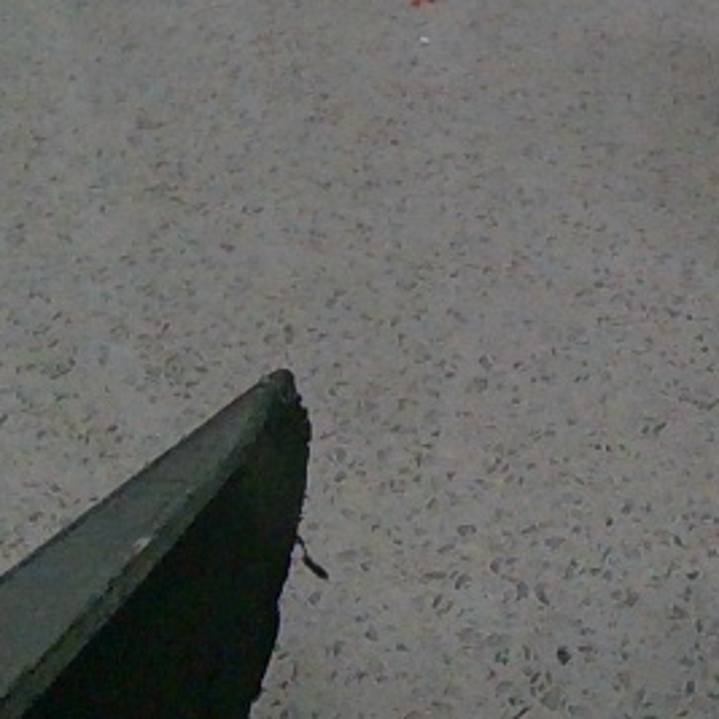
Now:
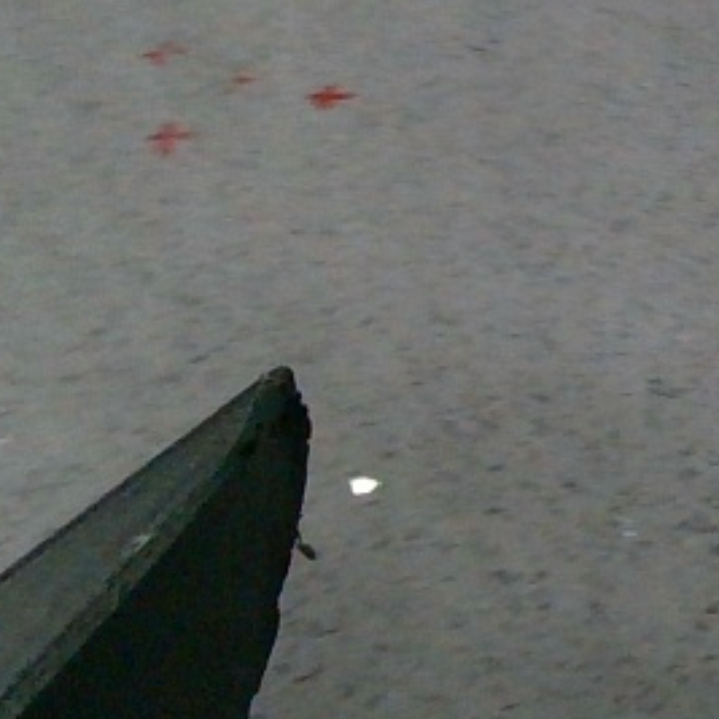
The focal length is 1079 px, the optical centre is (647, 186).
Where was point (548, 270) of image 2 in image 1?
[55, 74]
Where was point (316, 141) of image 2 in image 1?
out of view
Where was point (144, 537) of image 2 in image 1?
on the gripper
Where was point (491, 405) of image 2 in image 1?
out of view
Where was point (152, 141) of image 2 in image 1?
out of view
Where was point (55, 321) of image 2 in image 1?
out of view
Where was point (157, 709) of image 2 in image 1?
on the gripper
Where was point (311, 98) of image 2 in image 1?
out of view
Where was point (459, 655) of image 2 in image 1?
out of view
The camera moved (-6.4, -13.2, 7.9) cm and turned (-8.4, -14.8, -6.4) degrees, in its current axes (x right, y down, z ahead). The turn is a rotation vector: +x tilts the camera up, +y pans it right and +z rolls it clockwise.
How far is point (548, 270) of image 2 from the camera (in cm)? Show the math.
In image 1: (55, 74)
Lens distortion: small
With the camera's turn undone = (55, 74) rotated by (8.4, 14.8, 6.4) degrees = (390, -118)
Shift in y = -118 − 270 = -388 px
Pixels from centre = -118 − 186 = -304 px
Depth = (focal length × move down − pixels from centre × move ahead) / shift = (1079 × (-13.2) − (-304) × 7.9) / (-388) = (-14242.8 − (-2401.6)) / (-388) = -11841.2 / (-388) = 30.5 cm
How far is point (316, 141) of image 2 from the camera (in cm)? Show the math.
In image 1: out of view, so can't triangulate
Estimated depth ≈ 34.9 cm
